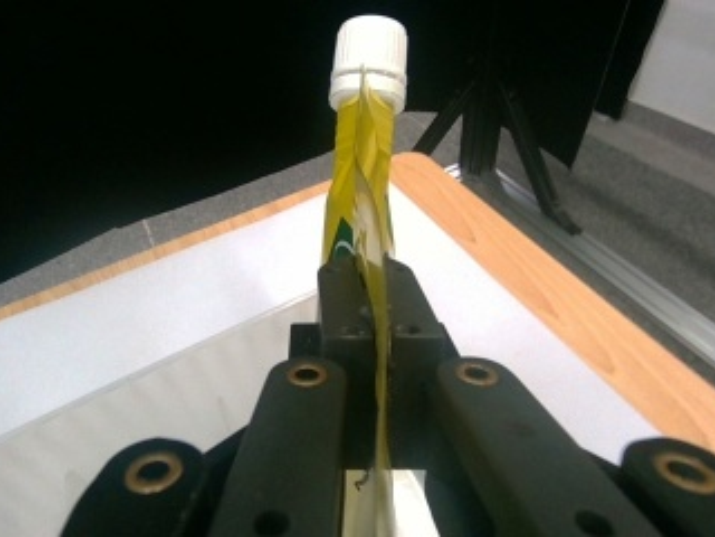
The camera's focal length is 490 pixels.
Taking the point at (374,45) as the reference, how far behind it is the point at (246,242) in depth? 269 mm
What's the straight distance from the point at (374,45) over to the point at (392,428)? 109 mm
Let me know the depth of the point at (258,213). 453 mm
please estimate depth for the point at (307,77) 1207 mm
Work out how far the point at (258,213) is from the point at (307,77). 867 mm
